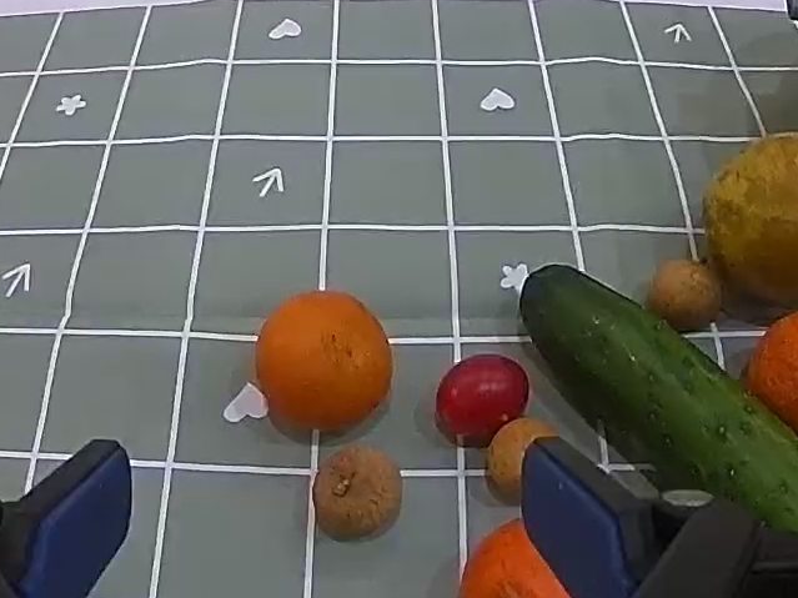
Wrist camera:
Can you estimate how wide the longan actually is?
2.7 centimeters.
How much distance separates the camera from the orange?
23.7 centimeters.
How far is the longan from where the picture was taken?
27.2 centimeters.
